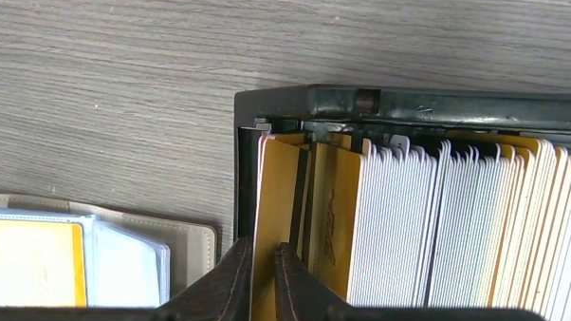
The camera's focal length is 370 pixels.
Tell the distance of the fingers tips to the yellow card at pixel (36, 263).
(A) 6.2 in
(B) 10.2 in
A
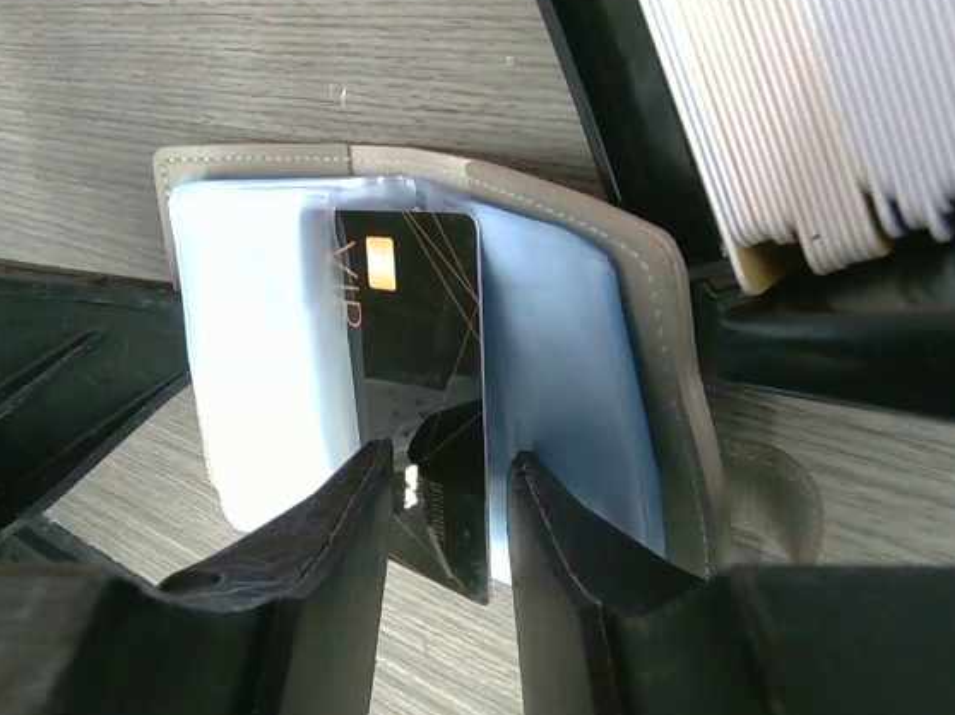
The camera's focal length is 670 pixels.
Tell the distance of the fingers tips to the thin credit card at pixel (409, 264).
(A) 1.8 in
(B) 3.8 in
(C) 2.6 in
A
